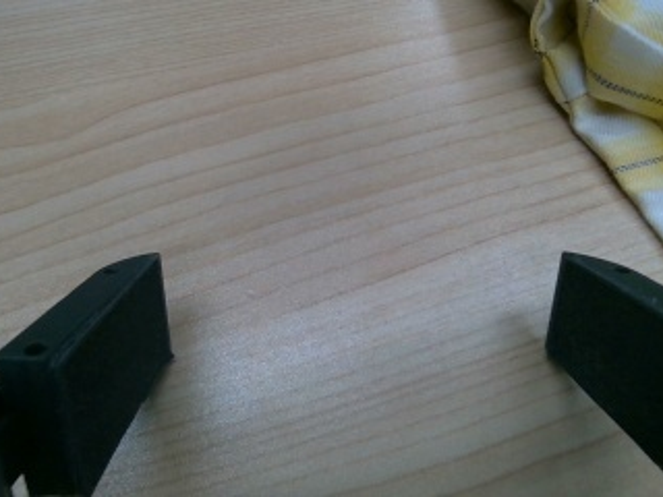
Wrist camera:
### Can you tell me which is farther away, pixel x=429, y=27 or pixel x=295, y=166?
pixel x=429, y=27

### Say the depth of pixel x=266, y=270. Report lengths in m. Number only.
0.109

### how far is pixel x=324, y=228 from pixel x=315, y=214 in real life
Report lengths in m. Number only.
0.005

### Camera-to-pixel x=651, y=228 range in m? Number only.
0.118

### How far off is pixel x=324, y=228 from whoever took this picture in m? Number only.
0.115

